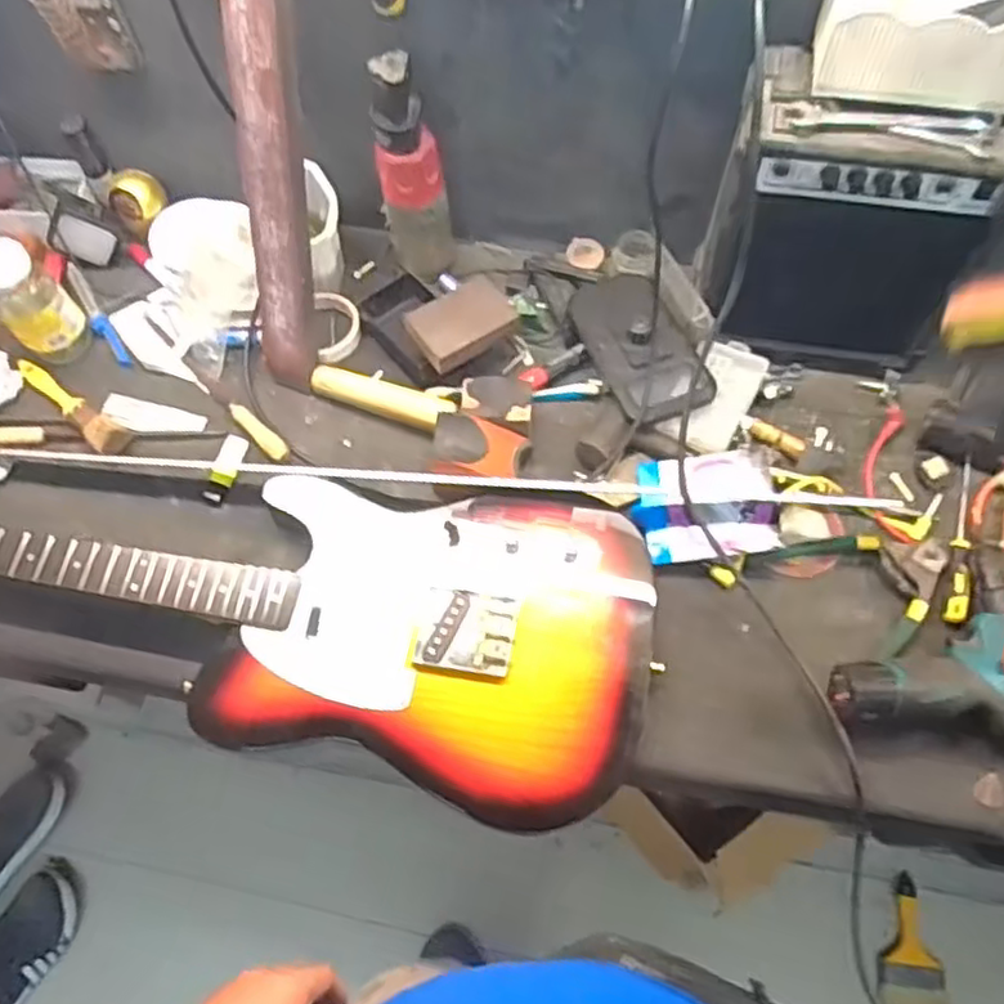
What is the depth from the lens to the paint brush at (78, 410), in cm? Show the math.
Edge pixels: (16, 363), (128, 445)
True span parallel to the image plane ≈ 15.4 cm
Apparent span = √((128 - 16)² + (445 - 363)²) = 139 px
Focal length ≈ 810 px
Depth = focal length × true span / apparent span = 810 × 15.4 / 139 = 89.7 cm
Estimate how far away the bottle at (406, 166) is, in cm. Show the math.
Edge pixels: (388, 50), (429, 282)
True span parallel to the image plane ≈ 24.8 cm
Apparent span = √((429 - 388)² + (282 - 50)²) = 236 px
Depth = focal length × true span / apparent span = 810 × 24.8 / 236 = 85.1 cm
